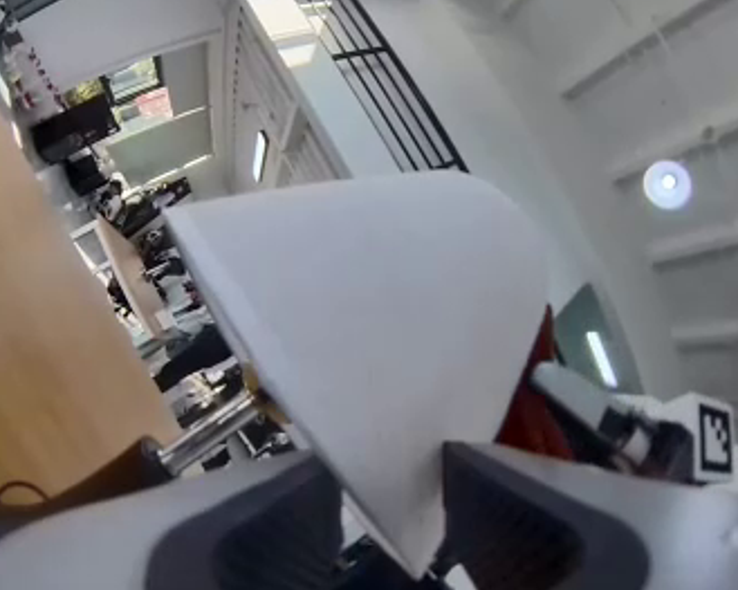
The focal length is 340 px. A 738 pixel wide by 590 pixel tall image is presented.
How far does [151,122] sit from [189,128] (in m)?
0.72

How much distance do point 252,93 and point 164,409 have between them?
4.32 meters

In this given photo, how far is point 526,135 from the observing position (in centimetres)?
369.2

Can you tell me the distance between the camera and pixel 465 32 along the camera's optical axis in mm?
3625

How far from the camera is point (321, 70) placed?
8.722 feet

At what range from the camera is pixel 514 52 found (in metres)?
3.84

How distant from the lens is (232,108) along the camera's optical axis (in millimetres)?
4619

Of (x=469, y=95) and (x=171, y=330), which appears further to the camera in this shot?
(x=469, y=95)

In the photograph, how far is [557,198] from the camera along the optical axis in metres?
3.73

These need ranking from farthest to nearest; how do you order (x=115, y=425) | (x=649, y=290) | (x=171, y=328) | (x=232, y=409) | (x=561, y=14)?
(x=649, y=290) > (x=561, y=14) > (x=171, y=328) > (x=115, y=425) > (x=232, y=409)

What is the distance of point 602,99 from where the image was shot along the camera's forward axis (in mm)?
3640

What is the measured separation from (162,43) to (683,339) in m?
7.96

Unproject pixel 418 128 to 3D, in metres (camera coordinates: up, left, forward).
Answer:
(1.693, -0.498, 3.188)

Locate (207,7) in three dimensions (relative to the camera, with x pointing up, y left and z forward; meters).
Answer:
(3.203, 1.836, 2.868)

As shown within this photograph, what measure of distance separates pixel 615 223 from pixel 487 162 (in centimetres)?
228.4

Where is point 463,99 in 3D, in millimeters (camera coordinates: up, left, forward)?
(2240, -1073, 3444)

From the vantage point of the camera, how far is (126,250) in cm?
237.5

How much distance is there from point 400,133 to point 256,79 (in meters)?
1.91

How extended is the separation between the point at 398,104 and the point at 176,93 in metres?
3.30

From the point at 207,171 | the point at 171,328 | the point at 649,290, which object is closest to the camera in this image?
the point at 171,328

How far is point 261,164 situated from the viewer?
12.974ft

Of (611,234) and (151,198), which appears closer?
(611,234)

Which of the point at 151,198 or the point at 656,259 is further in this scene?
the point at 151,198
